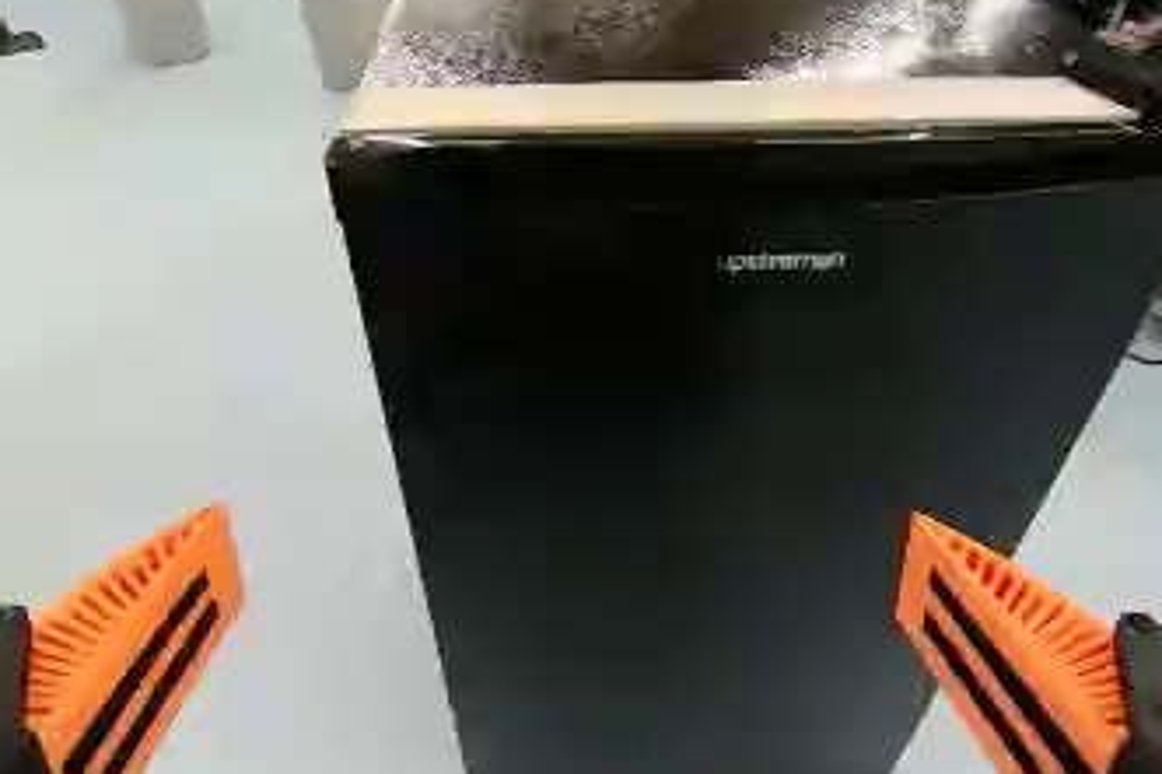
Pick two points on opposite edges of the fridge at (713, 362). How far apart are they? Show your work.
True span ~ 45.8 cm
Opposite edges: (375, 373), (1124, 349)
Span in pixels = sqrt((1124 - 375)**2 + (373 - 349)**2) = 749 px
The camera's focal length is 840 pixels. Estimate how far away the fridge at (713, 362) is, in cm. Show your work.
Distance = focal length * true span / span in pixels = 840 * 45.8 / 749 = 51.4 cm
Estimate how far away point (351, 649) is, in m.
1.094
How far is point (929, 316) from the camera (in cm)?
48.7
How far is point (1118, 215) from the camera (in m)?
0.446
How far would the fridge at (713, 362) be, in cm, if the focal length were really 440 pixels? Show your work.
Distance = focal length * true span / span in pixels = 440 * 45.8 / 749 = 26.9 cm
